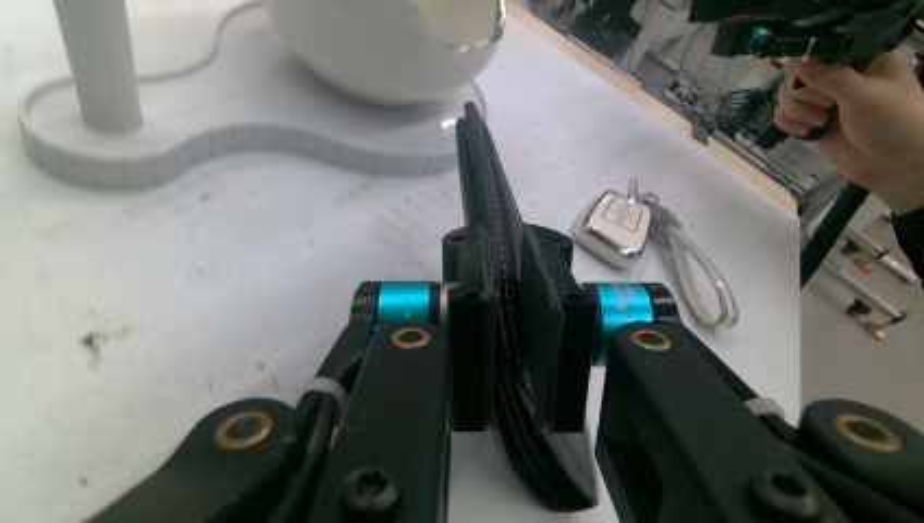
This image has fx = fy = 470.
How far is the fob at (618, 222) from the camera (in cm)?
29.0
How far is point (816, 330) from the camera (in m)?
1.533
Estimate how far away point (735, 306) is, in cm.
28.4
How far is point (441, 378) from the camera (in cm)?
6.6
